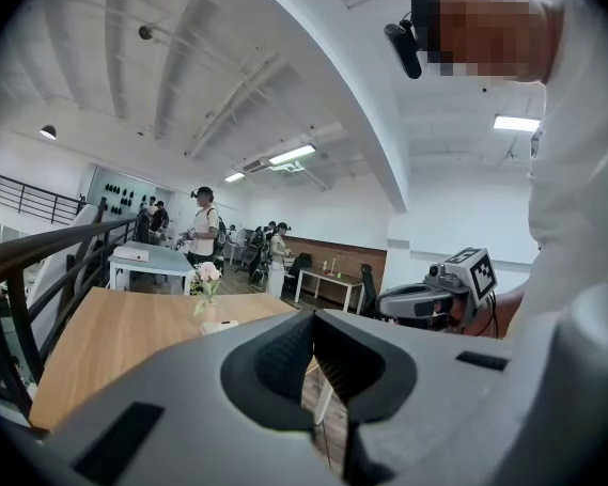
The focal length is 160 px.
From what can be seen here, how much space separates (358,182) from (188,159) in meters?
5.687

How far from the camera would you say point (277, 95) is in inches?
80.53

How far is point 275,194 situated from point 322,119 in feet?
10.496

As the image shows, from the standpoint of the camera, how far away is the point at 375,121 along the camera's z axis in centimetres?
103.5

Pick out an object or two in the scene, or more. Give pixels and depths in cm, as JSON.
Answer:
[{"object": "phone", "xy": [220, 325], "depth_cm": 58.4}]

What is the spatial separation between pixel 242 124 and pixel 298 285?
3.744 m

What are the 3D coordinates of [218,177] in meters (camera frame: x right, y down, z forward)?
(-3.236, -2.415, 5.402)

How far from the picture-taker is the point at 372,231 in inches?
127.16

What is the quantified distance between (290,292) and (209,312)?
3.372 metres

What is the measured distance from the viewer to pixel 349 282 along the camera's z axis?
2.743 meters

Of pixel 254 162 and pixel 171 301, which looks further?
pixel 254 162

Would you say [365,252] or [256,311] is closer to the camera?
[256,311]

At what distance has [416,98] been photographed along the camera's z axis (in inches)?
54.01

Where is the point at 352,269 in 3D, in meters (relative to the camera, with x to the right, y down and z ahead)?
(1.057, 0.598, 3.465)

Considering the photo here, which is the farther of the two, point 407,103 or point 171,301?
point 407,103

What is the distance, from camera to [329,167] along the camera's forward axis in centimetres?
355.2

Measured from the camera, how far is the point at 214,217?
1814 mm

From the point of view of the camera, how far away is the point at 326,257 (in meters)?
3.898
